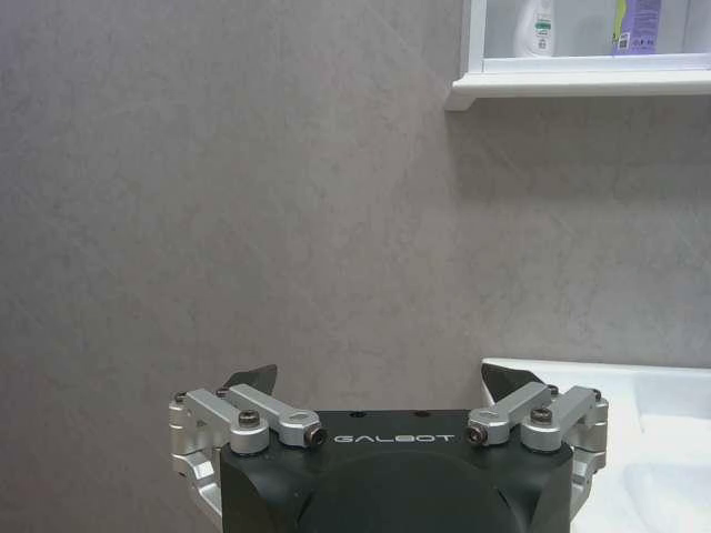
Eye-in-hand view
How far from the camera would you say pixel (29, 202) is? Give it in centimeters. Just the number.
70.0

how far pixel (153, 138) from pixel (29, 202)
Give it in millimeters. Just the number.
242

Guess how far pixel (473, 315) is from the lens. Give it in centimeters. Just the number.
66.4

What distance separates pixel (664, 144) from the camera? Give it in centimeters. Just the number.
58.7

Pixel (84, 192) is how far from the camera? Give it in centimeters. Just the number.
68.8

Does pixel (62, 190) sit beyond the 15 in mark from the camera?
yes

